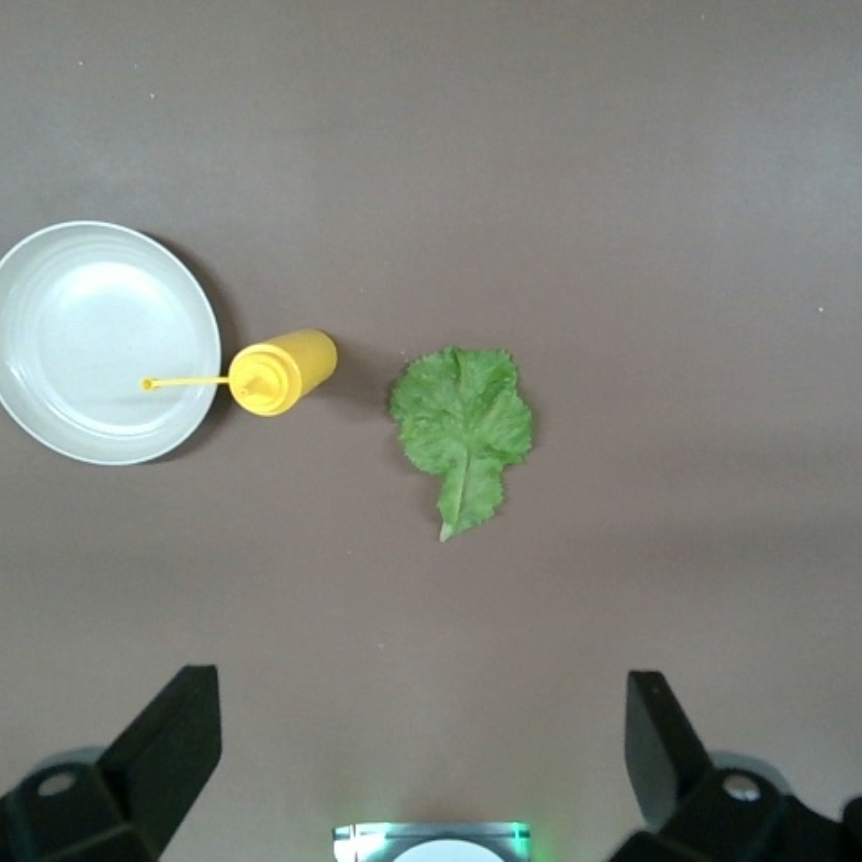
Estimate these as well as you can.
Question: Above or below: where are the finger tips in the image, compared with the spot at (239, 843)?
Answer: The finger tips appear above the spot at (239, 843) in the image.

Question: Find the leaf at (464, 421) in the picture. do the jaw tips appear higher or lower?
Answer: In the picture, the jaw tips appear lower than the leaf at (464, 421).

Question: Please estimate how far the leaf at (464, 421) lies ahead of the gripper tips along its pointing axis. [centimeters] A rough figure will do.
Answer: Something like 42 centimeters.

